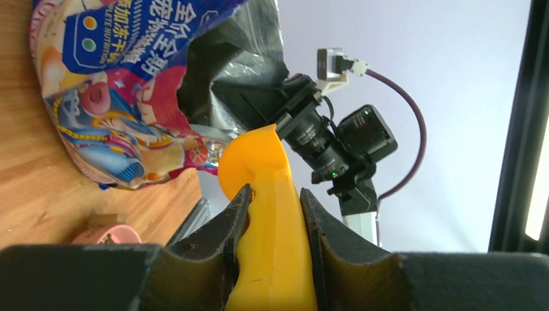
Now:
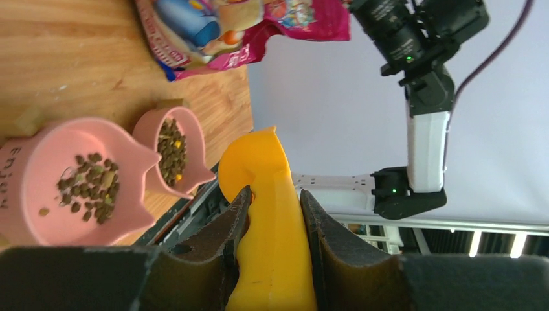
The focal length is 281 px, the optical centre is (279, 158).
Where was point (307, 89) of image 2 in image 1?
hidden
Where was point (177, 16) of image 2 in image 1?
[100, 158]
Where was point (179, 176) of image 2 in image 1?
hidden
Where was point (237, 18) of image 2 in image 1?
[159, 164]
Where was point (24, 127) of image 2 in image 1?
out of view
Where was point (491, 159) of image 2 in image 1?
[424, 209]
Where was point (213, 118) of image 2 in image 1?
[156, 205]
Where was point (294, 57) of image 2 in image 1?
hidden
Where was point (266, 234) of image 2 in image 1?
moved
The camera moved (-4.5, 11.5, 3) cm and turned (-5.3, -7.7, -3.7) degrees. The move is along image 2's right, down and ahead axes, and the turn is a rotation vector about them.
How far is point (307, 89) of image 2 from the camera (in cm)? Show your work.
Match in image 1: hidden, so can't triangulate
Depth by eye ≈ 85.5 cm
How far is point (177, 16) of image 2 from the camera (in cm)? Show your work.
Match in image 1: (100, 158)
Lens distortion: small
With the camera's turn undone = (100, 158) rotated by (5.3, 7.7, 3.7) degrees = (149, 123)
Disparity in y = 123 − 16 = 107 px
Pixels from centre = 123 − 158 = -35 px
Depth = (focal length × move down − pixels from centre × move ahead) / disparity = (281 × 11.5 − (-35) × 3) / 107 = (3231.5 − (-105)) / 107 = 3336.5 / 107 = 31.2 cm
